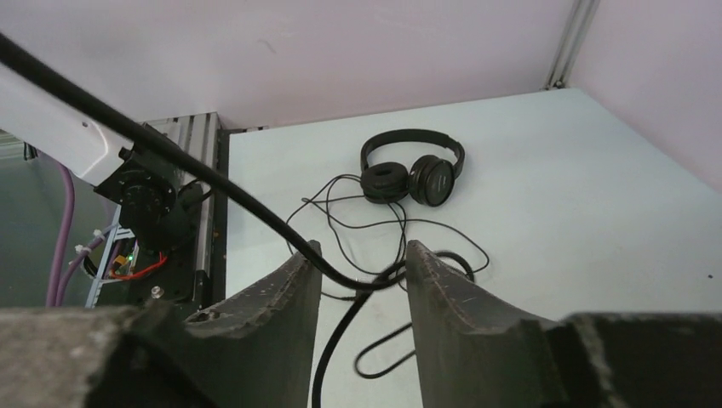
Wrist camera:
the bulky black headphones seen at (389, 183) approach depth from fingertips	25.3 centimeters.
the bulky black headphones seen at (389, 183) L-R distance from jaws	Right: 3.5 centimeters.
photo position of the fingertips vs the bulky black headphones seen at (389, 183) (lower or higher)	Lower.
